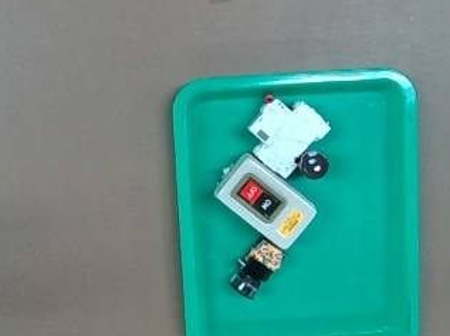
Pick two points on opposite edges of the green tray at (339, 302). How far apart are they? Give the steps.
Physical size ≈ 26.4 cm
Opposite edges: (180, 226), (417, 212)
Size in the image = √((417 − 180)² + (226 − 212)²) = 237 px
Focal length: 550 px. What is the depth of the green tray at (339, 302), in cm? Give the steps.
Depth = focal length × physical size / size in the image = 550 × 26.4 / 237 = 61.3 cm
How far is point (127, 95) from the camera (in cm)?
62.1
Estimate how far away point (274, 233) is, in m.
0.582
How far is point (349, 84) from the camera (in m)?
0.604
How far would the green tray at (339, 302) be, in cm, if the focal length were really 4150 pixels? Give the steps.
Depth = focal length × physical size / size in the image = 4150 × 26.4 / 237 = 462.3 cm
